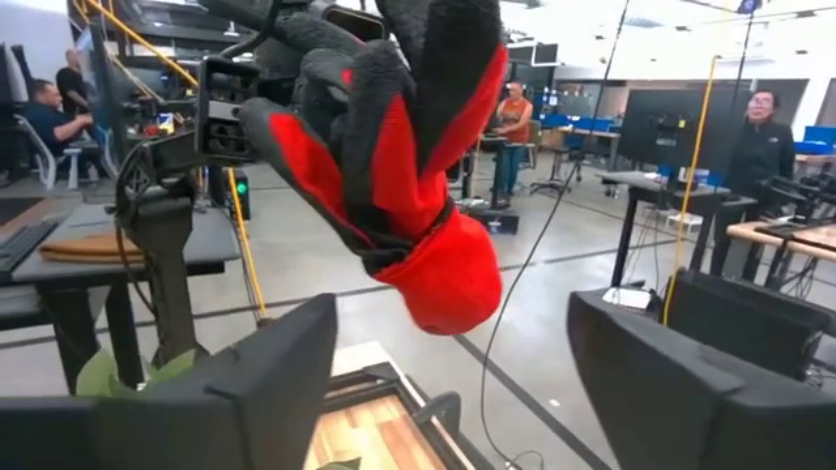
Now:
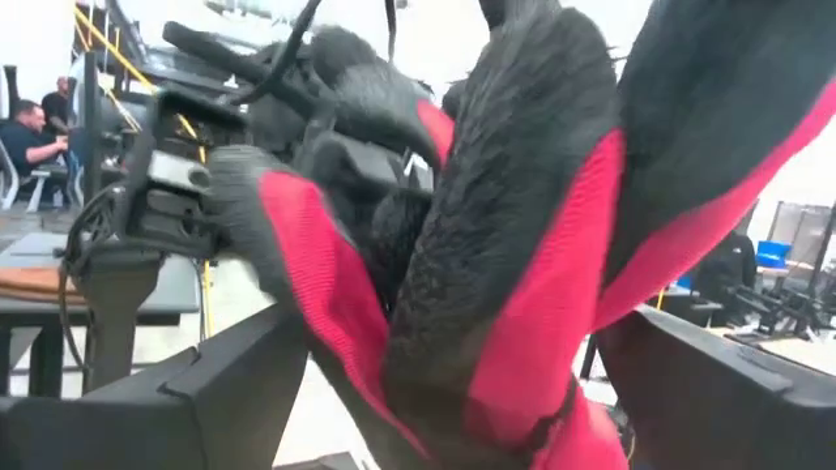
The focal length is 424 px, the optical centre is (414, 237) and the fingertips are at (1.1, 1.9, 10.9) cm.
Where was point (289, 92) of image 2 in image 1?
[284, 34]
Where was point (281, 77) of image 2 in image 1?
[274, 22]
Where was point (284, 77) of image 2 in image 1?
[276, 22]
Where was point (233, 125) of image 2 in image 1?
[251, 74]
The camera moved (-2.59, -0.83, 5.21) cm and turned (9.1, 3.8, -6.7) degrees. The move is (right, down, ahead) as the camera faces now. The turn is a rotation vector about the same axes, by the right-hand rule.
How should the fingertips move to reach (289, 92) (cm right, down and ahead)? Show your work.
Same point in image 1: (284, 34)
Lens distortion: small
With the camera's turn undone = (284, 34) rotated by (-9.1, -3.8, 6.7) degrees = (282, 94)
Shift in x = 282 - 289 = -7 px, too small to triangulate
Depth ~ 24.4 cm
Right of the camera = (x - centre x) * depth / focal length = (289 - 414) * 24.4 / 424 = -7.2 cm
Down from the camera = (y - centre y) * depth / focal length = (92 - 237) * 24.4 / 424 = -8.3 cm
From the fingertips = (right, down, depth) - fingertips = (-7.2, -8.3, 24.4) - (1.1, 1.9, 10.9) = (-8.3, -10.2, 13.5) cm
Between the fingers? no
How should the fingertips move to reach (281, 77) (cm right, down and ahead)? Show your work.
Same point in image 1: (274, 22)
Lens distortion: small
With the camera's turn undone = (274, 22) rotated by (-9.1, -3.8, 6.7) degrees = (274, 82)
Shift in x = 274 - 281 = -7 px, too small to triangulate
Depth ~ 24.0 cm
Right of the camera = (x - centre x) * depth / focal length = (281 - 414) * 24.0 / 424 = -7.5 cm
Down from the camera = (y - centre y) * depth / focal length = (77 - 237) * 24.0 / 424 = -9.1 cm
From the fingertips = (right, down, depth) - fingertips = (-7.5, -9.1, 24.0) - (1.1, 1.9, 10.9) = (-8.6, -11.0, 13.1) cm
Between the fingers? no
